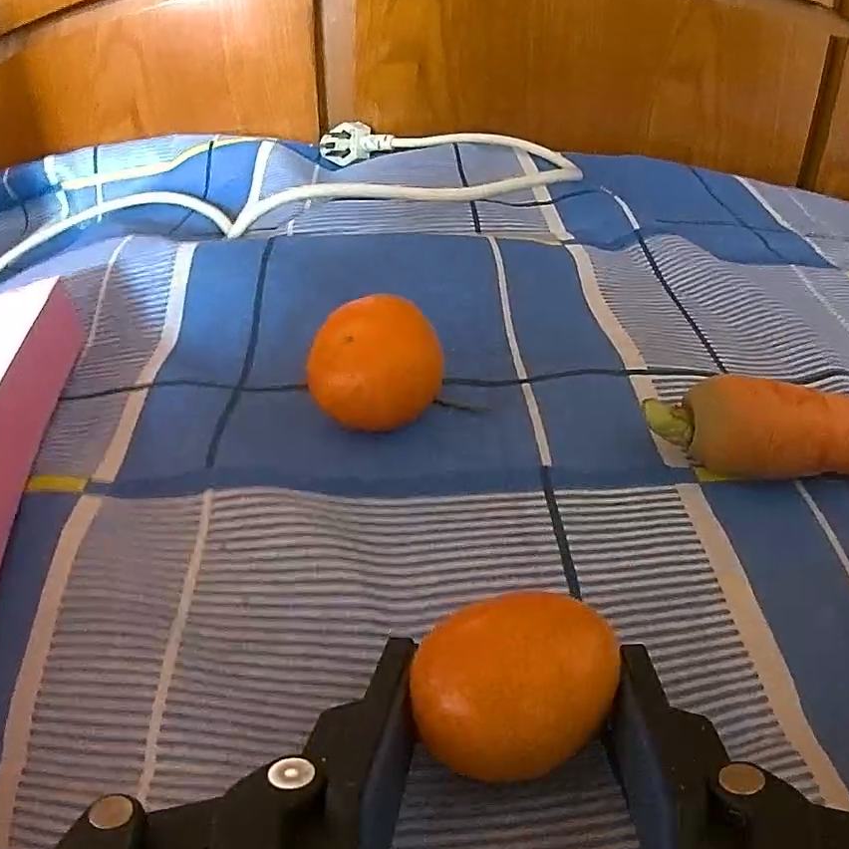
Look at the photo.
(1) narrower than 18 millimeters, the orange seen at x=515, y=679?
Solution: no
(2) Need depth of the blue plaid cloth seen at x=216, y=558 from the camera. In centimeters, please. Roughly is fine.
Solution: 14 centimeters or so.
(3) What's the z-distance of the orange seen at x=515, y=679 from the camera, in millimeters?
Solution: Somewhere near 94 millimeters.
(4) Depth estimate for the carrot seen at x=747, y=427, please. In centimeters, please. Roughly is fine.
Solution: 16 centimeters, roughly.
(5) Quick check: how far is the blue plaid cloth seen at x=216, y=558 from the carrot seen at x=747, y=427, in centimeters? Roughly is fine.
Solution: Around 14 centimeters.
